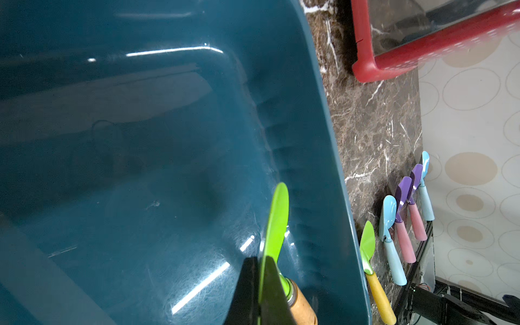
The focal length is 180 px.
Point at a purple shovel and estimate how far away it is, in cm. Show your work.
Position in the image: (403, 187)
Edges: (401, 180), (406, 262)
Apparent size = sqrt((406 - 401)^2 + (262 - 180)^2) = 82 px
True size: about 20.0 cm
Distance from the camera = focal length * true size / apparent size = 180 * 20.0 / 82 = 43.9 cm
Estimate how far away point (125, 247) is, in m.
0.121
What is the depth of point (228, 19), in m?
0.127
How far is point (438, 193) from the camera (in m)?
0.644
